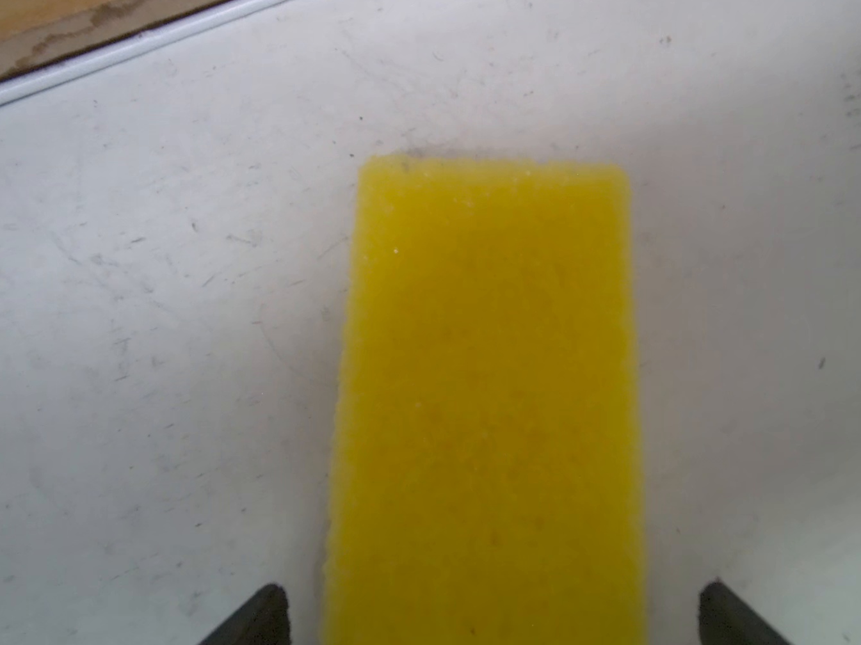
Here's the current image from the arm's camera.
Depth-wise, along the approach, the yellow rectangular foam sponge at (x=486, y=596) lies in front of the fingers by 10 millimetres.
